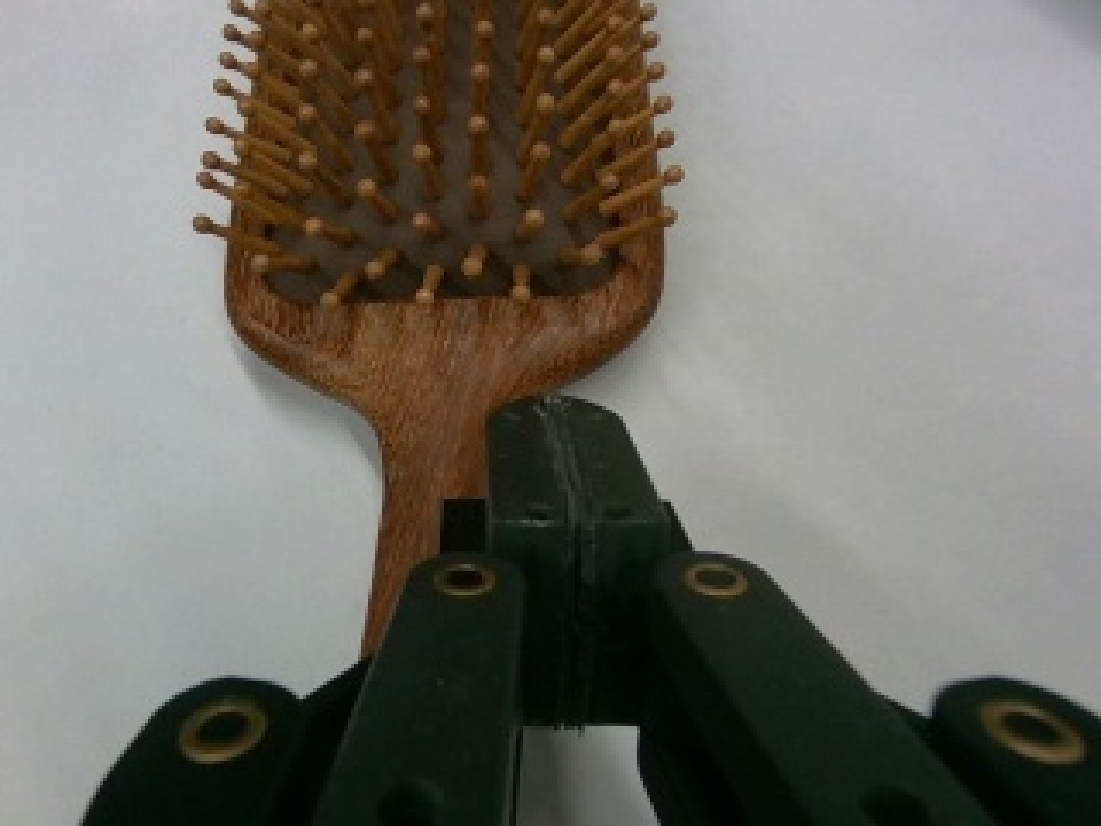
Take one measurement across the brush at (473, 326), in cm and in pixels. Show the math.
Actual size: about 7.4 cm
Opposite edges: (235, 326), (645, 326)
Size in pixels = 645 - 235 = 410 px
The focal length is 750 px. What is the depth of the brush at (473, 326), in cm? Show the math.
Distance = focal length * actual size / size in pixels = 750 * 7.4 / 410 = 13.5 cm
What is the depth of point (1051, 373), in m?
0.137
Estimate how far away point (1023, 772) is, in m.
0.050
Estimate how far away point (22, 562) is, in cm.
13.7
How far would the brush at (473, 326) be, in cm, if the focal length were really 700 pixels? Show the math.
Distance = focal length * actual size / size in pixels = 700 * 7.4 / 410 = 12.6 cm
